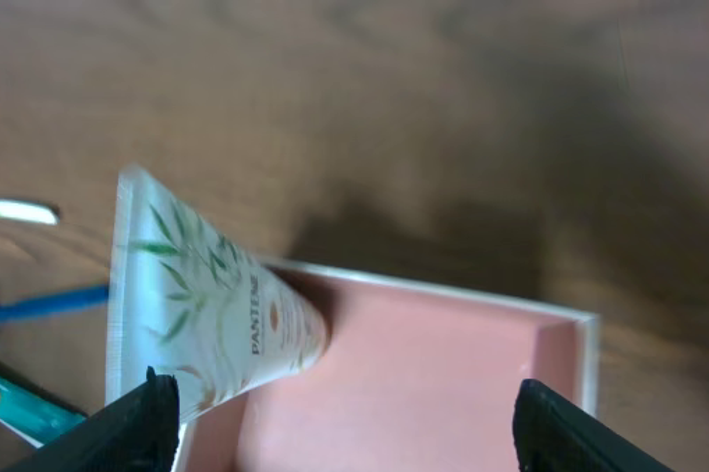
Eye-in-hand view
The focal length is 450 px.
**Is the white-green packet inside 0.1m of the manipulator's finger tips? True or false?**
true

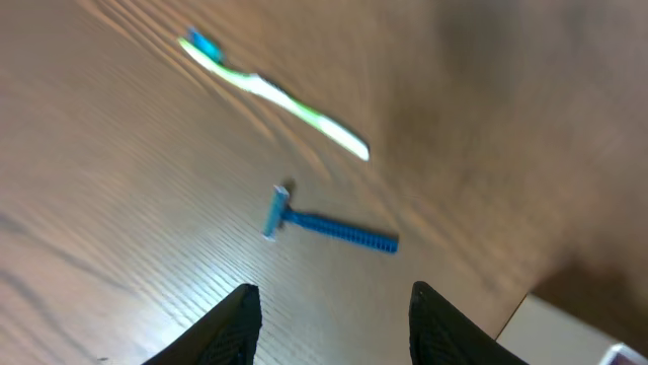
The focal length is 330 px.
**Is the blue razor located at (329, 227) inside 0.4m of the manipulator's finger tips? True or false?**
true

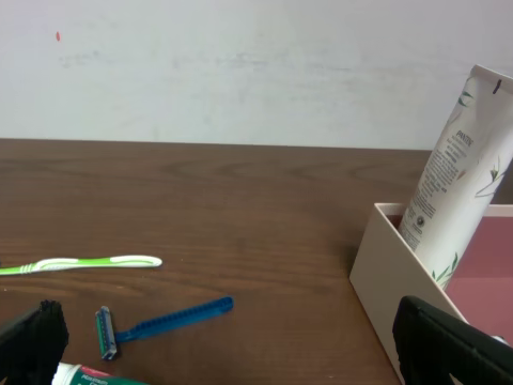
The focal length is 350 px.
**Is the blue razor inside 0.09m of the manipulator's finger tips? True or false?**
false

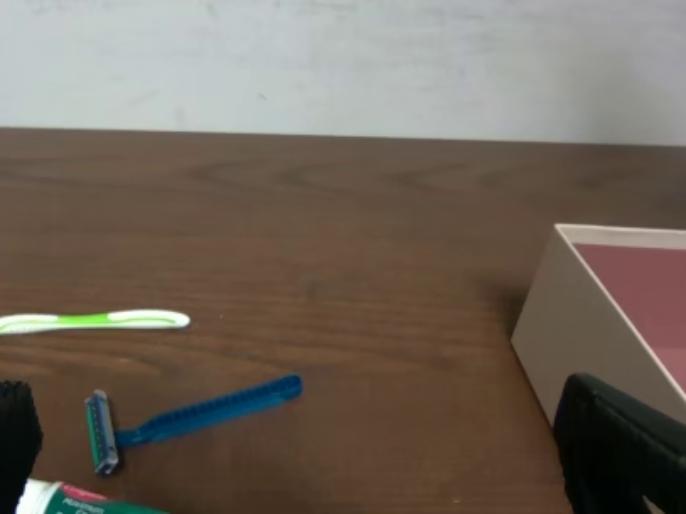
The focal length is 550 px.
**Is the blue razor inside 0.11m of the manipulator's finger tips? True or false?**
false

